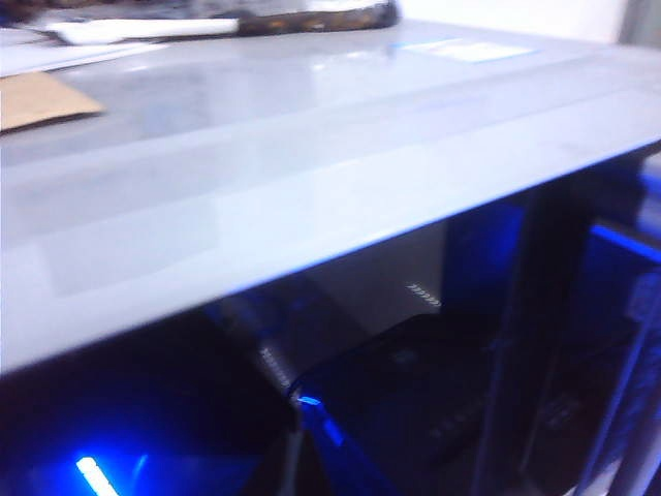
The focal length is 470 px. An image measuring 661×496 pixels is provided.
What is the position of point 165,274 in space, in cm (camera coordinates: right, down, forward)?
(-2.7, 0.4, 7.3)

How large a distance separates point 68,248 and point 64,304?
0.63 inches

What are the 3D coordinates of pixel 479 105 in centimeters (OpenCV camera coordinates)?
(4.2, -4.3, 14.1)

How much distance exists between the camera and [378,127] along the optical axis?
5.01 inches

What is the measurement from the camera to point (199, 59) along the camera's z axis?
0.705 ft

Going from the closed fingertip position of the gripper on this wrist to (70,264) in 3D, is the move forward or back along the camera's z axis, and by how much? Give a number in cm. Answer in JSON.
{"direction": "back", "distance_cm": 1.9}

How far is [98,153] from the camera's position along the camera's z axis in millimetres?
116

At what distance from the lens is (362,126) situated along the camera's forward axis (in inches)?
5.06

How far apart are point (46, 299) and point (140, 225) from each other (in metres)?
0.021

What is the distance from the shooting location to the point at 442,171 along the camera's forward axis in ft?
0.331

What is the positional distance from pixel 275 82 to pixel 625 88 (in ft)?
0.390

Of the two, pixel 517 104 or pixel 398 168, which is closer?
pixel 398 168

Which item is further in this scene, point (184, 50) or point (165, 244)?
point (184, 50)

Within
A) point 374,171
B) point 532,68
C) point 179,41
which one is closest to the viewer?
point 374,171

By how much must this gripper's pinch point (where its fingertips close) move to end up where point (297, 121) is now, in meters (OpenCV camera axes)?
(-0.003, -0.074, 0.039)

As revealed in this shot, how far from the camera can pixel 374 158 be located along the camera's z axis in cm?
10.9

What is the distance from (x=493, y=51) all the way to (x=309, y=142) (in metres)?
0.138

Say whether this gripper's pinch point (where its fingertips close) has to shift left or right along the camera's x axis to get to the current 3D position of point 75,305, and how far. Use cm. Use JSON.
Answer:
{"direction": "left", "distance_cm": 2.8}

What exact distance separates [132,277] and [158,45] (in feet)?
0.716

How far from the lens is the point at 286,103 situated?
0.493 feet

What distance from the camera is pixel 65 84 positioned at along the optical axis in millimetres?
180

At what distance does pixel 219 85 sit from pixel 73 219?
0.101 m

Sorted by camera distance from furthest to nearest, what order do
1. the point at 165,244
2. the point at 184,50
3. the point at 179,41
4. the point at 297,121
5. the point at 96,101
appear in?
the point at 179,41 > the point at 184,50 > the point at 96,101 > the point at 297,121 > the point at 165,244

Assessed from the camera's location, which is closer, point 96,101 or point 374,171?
point 374,171

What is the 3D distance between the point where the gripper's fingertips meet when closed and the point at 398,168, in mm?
60

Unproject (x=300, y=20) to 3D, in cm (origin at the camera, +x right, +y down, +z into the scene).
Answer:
(-2.4, -13.8, 28.4)

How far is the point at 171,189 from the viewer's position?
0.321ft
